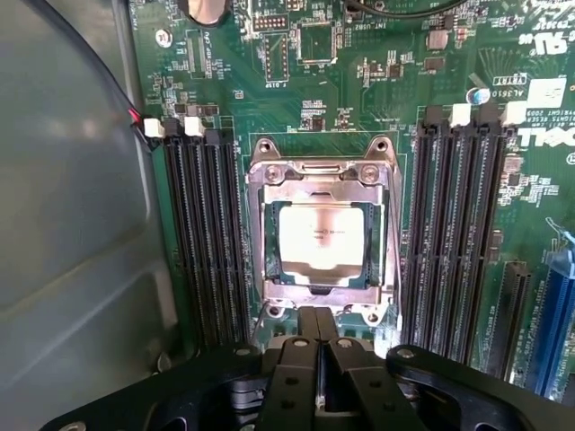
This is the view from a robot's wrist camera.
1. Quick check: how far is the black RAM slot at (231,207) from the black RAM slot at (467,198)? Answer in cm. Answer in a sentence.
As the crow flies, the black RAM slot at (231,207) to the black RAM slot at (467,198) is 11.7 centimeters.
